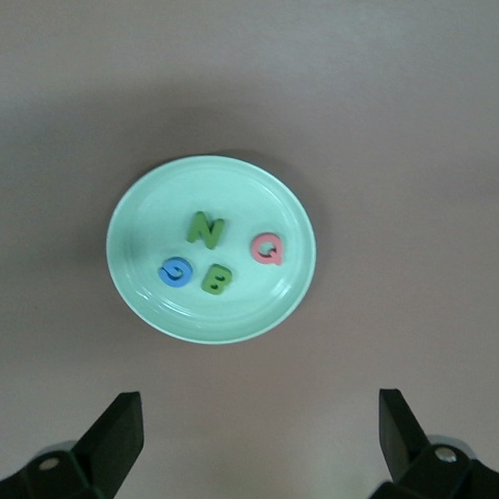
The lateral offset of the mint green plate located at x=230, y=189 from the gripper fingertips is 4.1 cm to the left.
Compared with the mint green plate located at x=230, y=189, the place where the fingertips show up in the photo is lower.
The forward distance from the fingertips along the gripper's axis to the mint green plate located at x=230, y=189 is 23.3 cm.
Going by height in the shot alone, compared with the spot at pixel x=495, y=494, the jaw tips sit higher.
